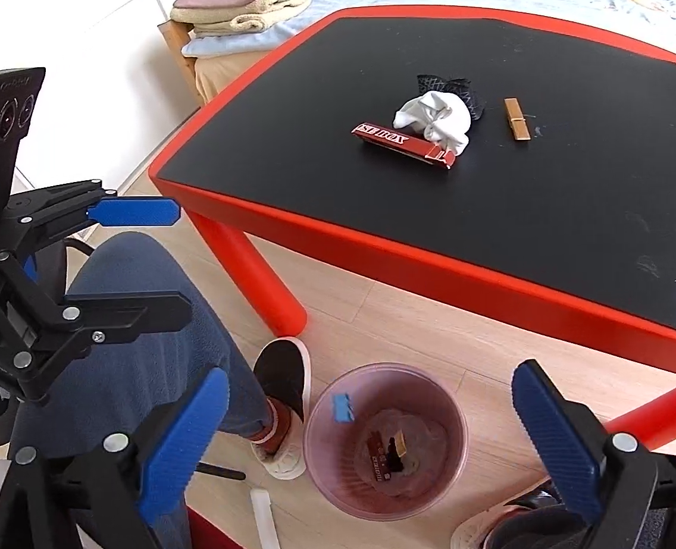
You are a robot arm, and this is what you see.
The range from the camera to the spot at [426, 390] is 47.6 centimetres.
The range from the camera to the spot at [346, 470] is 52.7 centimetres.
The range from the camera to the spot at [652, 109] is 25.3 centimetres.
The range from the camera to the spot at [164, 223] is 21.3 centimetres.
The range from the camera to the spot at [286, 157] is 33.5 centimetres.
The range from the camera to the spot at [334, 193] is 28.9 centimetres.
